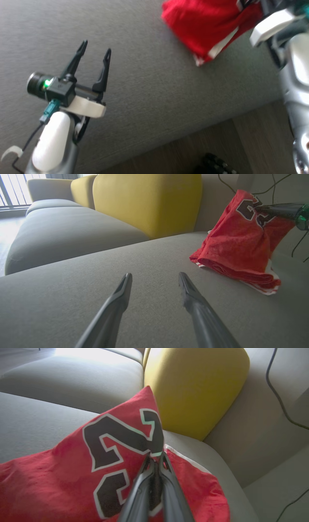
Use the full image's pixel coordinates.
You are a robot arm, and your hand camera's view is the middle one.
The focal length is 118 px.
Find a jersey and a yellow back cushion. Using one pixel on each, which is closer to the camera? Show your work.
Jersey: at (239, 244), depth ≈ 23.8 cm
Yellow back cushion: at (147, 200), depth ≈ 61.1 cm
Compare the depths: 23.8 < 61.1
Answer: jersey
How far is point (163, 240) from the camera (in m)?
0.47
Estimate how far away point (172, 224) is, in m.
0.64
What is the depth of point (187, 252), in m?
0.35
